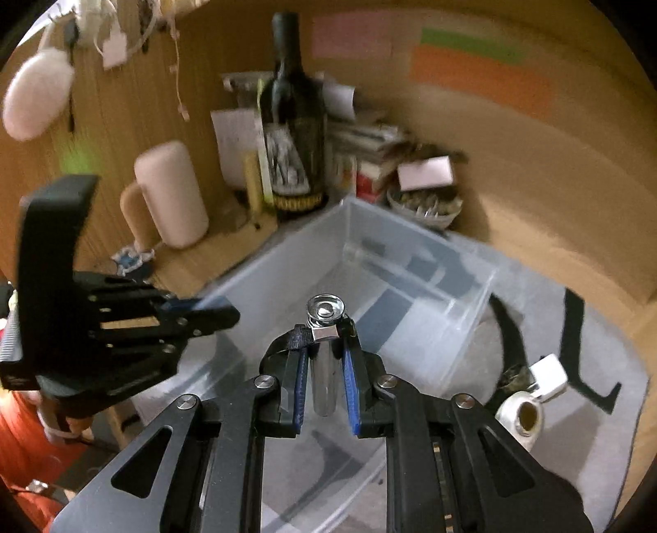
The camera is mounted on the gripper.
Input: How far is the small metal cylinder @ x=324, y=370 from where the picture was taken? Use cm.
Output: approx. 11.7 cm
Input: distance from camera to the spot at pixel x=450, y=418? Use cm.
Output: approx. 6.2 cm
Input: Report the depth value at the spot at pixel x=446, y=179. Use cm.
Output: approx. 27.2 cm
